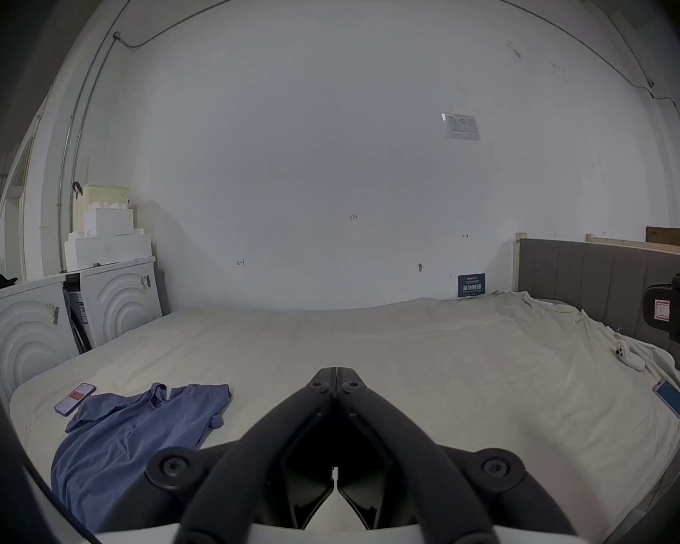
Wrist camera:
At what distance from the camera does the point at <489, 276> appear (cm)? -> Around 115.2 centimetres.
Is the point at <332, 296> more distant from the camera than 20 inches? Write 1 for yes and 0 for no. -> 1
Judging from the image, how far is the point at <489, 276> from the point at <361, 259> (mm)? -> Around 739 millimetres.
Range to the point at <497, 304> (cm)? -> Around 91.3 centimetres.
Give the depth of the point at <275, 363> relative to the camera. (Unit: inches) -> Around 24.6 inches.
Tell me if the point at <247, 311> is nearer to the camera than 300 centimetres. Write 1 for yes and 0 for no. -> 1
